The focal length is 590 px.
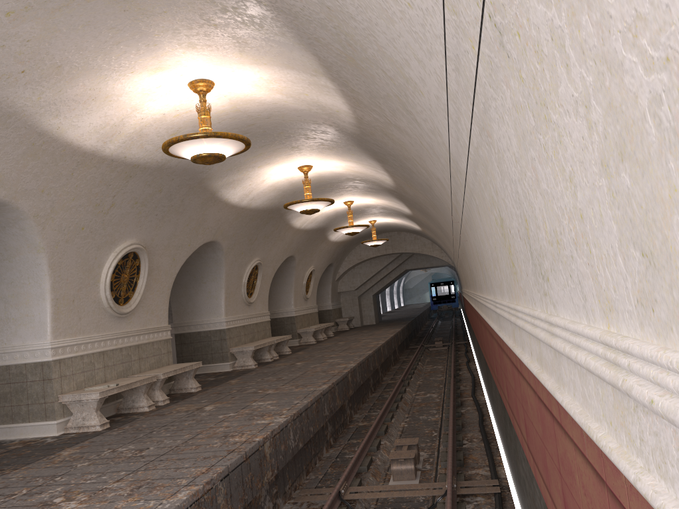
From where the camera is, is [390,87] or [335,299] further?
[335,299]

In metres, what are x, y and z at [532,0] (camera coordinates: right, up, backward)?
(0.35, 0.46, -1.07)

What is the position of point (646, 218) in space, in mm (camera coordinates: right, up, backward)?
(417, 49, -800)

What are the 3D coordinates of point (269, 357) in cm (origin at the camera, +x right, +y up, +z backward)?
(-176, -259, -1477)

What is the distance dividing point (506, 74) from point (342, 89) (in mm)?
4672

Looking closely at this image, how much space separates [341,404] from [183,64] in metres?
6.30

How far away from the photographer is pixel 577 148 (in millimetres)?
1076

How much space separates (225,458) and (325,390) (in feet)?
12.3

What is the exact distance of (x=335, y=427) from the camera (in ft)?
33.2

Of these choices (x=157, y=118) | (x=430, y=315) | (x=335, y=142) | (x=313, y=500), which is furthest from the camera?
(x=430, y=315)

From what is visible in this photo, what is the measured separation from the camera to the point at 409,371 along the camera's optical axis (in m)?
16.9

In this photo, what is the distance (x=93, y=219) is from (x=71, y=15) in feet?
12.2

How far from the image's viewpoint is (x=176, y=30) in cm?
547

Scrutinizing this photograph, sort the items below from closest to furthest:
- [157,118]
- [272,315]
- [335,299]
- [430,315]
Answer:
1. [157,118]
2. [272,315]
3. [335,299]
4. [430,315]

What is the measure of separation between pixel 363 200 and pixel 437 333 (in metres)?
18.6

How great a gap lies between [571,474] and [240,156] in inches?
341

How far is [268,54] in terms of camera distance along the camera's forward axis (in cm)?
579

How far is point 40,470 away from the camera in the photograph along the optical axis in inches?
228

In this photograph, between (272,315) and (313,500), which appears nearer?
(313,500)

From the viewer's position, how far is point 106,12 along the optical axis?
198 inches

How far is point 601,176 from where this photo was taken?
967 mm

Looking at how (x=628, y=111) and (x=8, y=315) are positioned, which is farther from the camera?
(x=8, y=315)

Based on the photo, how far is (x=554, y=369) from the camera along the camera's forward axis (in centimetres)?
185
